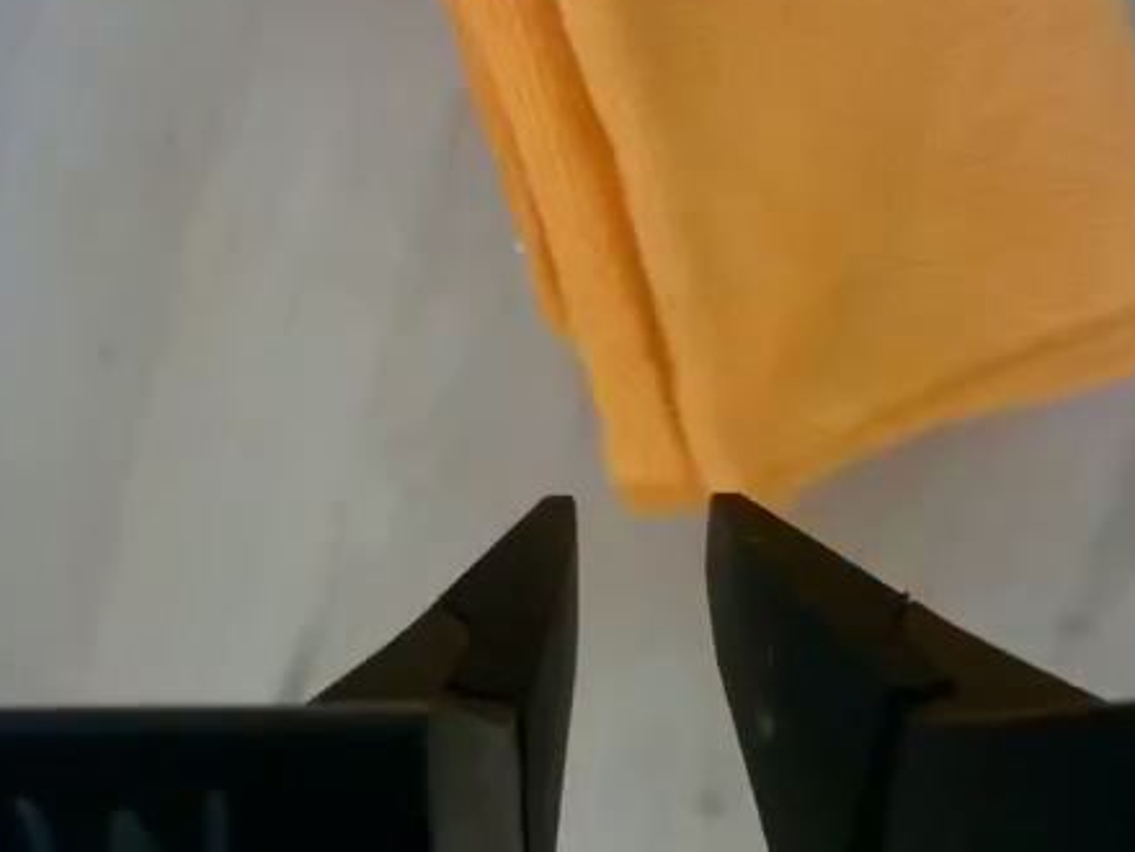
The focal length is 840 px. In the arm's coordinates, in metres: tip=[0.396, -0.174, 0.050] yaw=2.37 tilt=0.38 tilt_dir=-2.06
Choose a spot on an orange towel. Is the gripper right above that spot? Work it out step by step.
Orange towel: at (842, 176)
Spot straight below the gripper: (640, 513)
Gap right in the image ≈ 0.033 m
Gap up in the image ≈ 0.055 m
Image right, in the arm's axes = (cos(yaw), sin(yaw)) = (cos(2.37), sin(2.37)) = (-0.717, 0.697)
Image up, in the arm's axes = (-sin(yaw), cos(yaw)) = (-0.697, -0.717)
Move = gap right · image right + gap up · image up = 0.033 · (-0.717, 0.697) + 0.055 · (-0.697, -0.717) = (-0.062, -0.016) m
New position = tip + move = (0.396, -0.174) + (-0.062, -0.016) = (0.334, -0.190) m
Length of the move = √((-0.062)² + (-0.016)²) = 0.064 m
Lined up (within 0.02 m)? 0.064 ≥ 0.02, so no
